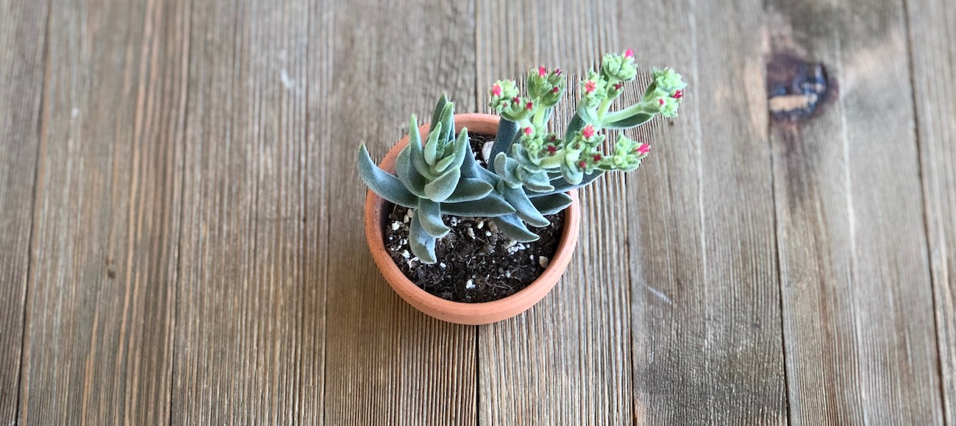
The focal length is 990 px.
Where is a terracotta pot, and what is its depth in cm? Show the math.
Location: (457, 307)
Opposite edges: (365, 198), (547, 292)
Span in pixels = √((547 − 365)² + (292 − 198)²) = 205 px
Physical span ≈ 10.6 cm
Distance = focal length × physical span / span in pixels = 990 × 10.6 / 205 = 51.2 cm
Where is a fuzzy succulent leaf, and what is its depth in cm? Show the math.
Location: (480, 207)
Opposite edges: (442, 210), (510, 205)
Span in pixels = √((510 − 442)² + (210 − 205)²) = 68 px
Physical span ≈ 3.3 cm
Distance = focal length × physical span / span in pixels = 990 × 3.3 / 68 = 48.0 cm
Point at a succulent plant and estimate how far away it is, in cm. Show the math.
Location: (519, 153)
Opposite edges: (393, 202), (682, 84)
Span in pixels = √((682 − 393)² + (202 − 84)²) = 312 px
Physical span ≈ 14.3 cm
Distance = focal length × physical span / span in pixels = 990 × 14.3 / 312 = 45.4 cm
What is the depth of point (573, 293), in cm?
58.7
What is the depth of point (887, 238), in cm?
60.8
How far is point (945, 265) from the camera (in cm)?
60.7
